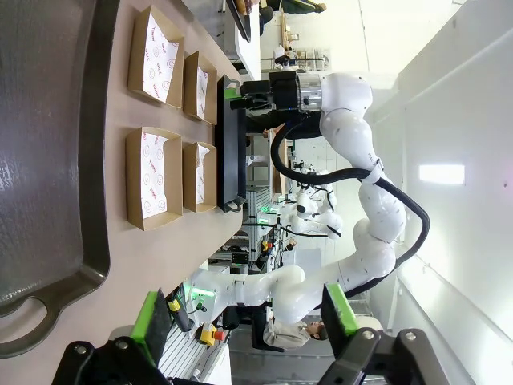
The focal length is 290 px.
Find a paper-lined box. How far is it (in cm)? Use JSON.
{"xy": [154, 148], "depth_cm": 45.7}
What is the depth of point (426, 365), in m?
0.07
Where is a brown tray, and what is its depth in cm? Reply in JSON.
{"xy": [58, 42], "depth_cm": 23.3}
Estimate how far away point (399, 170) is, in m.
4.09
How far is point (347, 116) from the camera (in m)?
0.59
